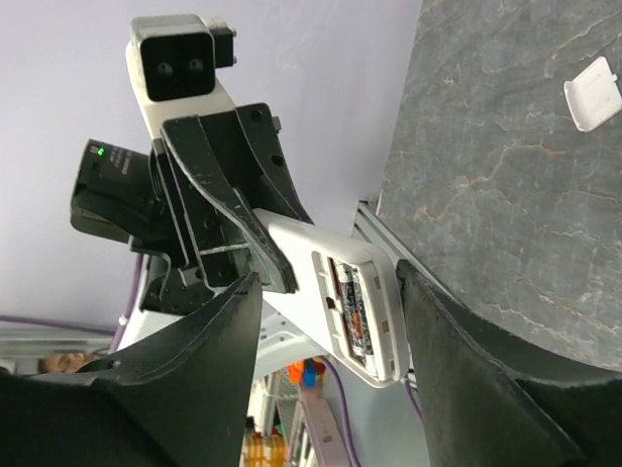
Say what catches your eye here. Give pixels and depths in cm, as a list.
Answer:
- dark batteries (355, 313): 15.8 cm
- small white battery cover (594, 92): 32.1 cm

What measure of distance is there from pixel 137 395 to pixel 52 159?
71.8 cm

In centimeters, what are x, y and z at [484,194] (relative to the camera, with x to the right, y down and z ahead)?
(18.3, -4.1, 44.9)

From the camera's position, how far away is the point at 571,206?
13.32 inches

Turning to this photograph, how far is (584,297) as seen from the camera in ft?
1.051

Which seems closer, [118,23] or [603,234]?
[603,234]

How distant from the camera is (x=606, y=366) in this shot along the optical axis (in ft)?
0.978

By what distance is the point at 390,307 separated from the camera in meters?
0.147

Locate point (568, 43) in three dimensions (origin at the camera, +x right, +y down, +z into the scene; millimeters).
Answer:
(217, -159, 351)

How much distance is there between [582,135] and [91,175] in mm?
368

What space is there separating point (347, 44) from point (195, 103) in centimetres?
48.5

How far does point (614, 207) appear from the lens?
0.986ft

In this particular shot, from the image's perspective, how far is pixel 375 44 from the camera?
27.23 inches

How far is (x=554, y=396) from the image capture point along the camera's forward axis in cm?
4.6

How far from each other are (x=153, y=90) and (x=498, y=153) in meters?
0.329

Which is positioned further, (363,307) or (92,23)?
(92,23)

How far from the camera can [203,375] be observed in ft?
0.280

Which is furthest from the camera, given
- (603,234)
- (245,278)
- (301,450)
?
(301,450)
